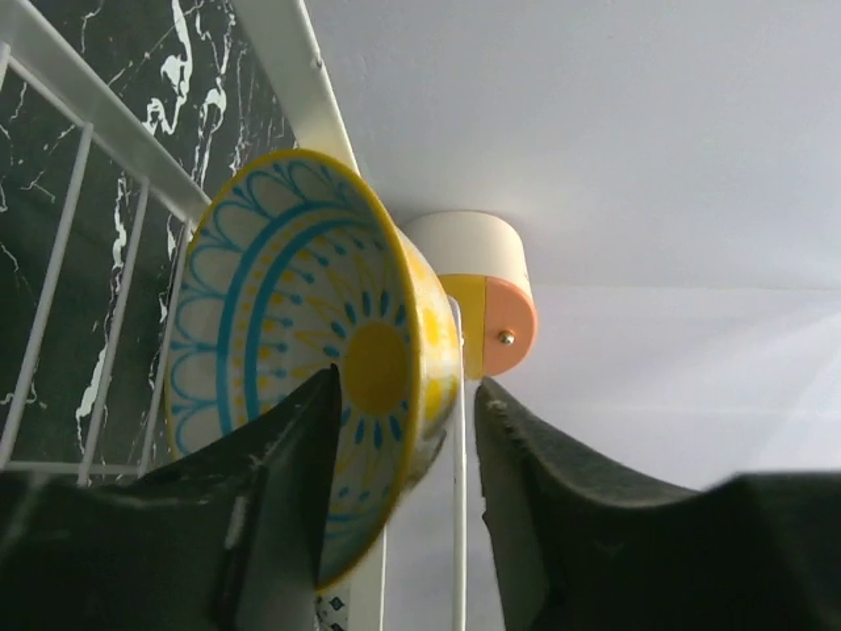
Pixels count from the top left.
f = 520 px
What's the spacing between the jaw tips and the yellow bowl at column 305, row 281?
48 mm

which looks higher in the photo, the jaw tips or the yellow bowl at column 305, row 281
the yellow bowl at column 305, row 281

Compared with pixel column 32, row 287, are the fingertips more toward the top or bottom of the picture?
bottom

